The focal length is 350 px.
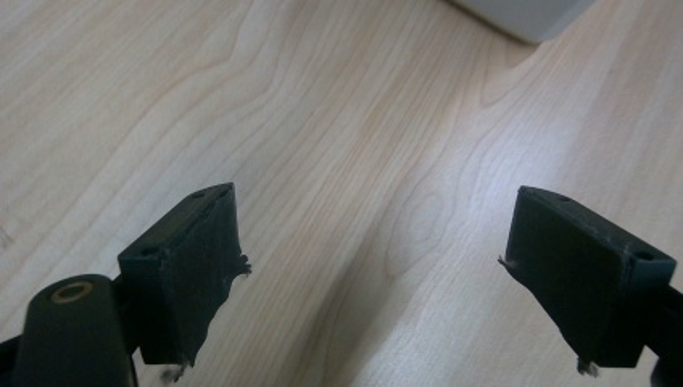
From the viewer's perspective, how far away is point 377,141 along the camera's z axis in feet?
0.541

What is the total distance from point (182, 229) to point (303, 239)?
80 millimetres

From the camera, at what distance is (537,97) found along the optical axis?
6.97 inches

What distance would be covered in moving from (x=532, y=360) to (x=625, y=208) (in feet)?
0.287

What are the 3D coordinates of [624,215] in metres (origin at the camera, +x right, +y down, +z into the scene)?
(0.137, 0.011, 0.166)

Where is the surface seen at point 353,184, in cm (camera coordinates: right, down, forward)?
(0.6, -0.4, 15.9)

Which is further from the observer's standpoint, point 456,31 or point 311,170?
point 456,31

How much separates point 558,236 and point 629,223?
12.1cm

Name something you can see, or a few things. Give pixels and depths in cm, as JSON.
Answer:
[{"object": "box", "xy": [522, 18], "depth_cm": 16.8}]

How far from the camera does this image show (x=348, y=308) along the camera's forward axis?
146mm

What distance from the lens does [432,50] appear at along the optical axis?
0.178 m

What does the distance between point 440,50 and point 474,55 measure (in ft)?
0.059

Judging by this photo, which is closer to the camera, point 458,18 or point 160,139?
point 160,139

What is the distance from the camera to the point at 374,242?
15.4 cm

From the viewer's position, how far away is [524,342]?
14.8cm

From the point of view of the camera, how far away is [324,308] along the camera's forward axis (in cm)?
14.6

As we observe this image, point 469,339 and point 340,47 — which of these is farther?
point 340,47

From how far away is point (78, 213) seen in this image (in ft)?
0.485
